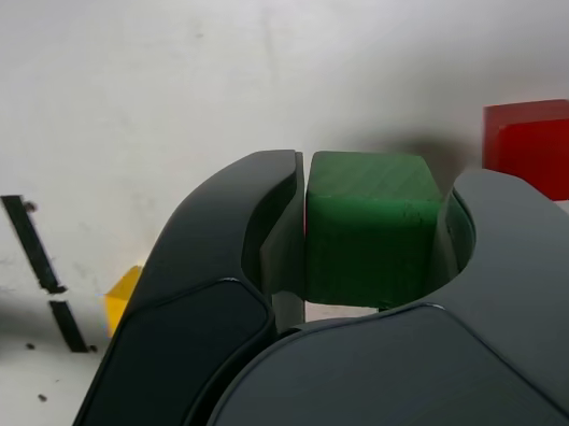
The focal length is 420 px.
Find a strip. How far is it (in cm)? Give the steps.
Pixel: (14, 207)
Edge pixels: (8, 196), (56, 293)
Size in pixels = sqrt((56 - 8)^2 + (293 - 196)^2) = 108 px
Real size ≈ 8.6 cm
Distance = focal length * real size / size in pixels = 420 * 8.6 / 108 = 33.4 cm
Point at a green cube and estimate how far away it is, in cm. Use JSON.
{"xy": [372, 202], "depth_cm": 11.1}
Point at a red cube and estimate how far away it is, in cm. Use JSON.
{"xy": [540, 142], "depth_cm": 19.0}
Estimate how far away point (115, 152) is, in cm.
27.2
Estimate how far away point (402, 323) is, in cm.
6.4
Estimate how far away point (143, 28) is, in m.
0.233
